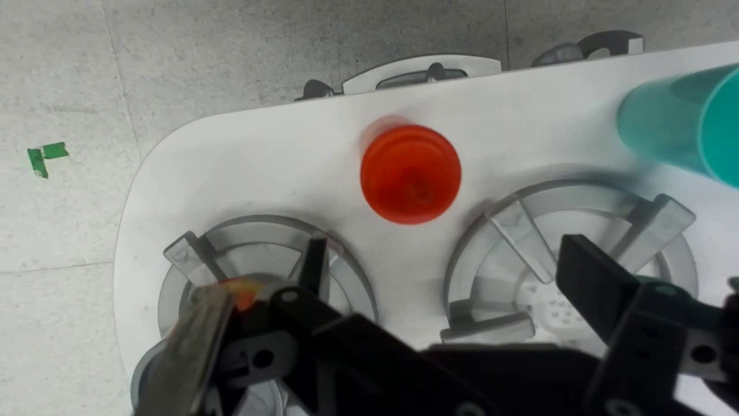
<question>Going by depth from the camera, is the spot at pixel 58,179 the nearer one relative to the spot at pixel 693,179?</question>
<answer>Nope.</answer>
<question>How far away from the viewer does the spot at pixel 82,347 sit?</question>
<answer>Approx. 830 millimeters.</answer>
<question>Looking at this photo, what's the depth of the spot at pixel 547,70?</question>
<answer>Approx. 216 millimeters.</answer>
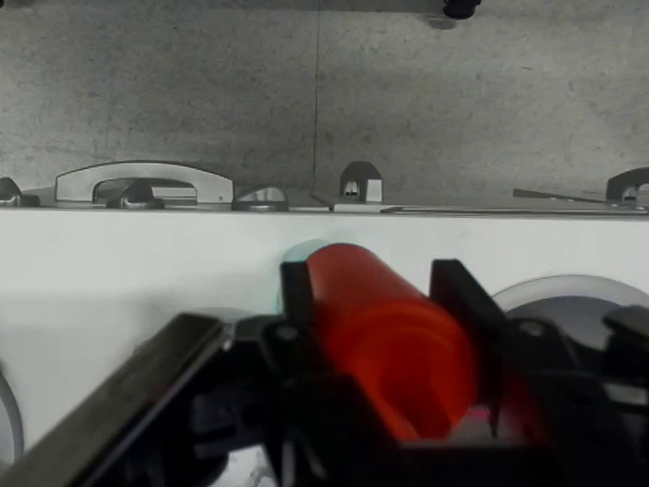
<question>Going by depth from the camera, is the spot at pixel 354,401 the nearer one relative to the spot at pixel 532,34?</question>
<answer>Yep.</answer>
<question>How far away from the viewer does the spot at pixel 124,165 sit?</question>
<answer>Approx. 435 millimeters.</answer>
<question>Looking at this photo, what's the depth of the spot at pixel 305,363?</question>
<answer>Approx. 111 millimeters.</answer>
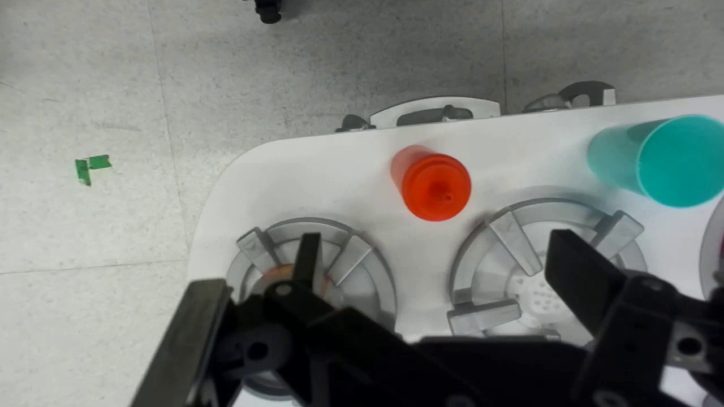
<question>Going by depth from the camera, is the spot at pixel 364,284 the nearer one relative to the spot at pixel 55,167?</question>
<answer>Yep.</answer>
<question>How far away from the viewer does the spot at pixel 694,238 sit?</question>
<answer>Approx. 285 millimeters.</answer>
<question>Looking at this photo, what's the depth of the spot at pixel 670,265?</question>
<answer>Approx. 289 millimeters.</answer>
